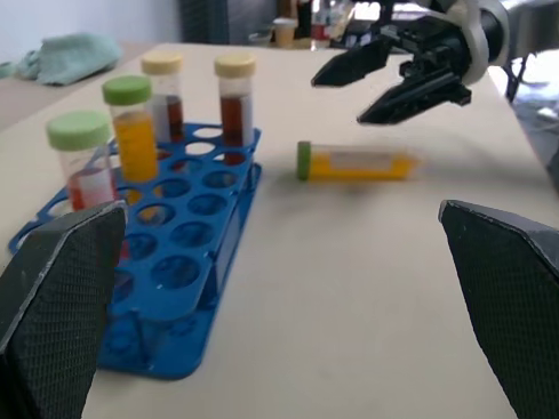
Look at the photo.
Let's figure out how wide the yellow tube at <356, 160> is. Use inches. 1.2 inches
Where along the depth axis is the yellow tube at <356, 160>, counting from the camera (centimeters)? 40.4 centimeters
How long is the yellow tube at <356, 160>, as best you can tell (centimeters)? 10.9 centimeters
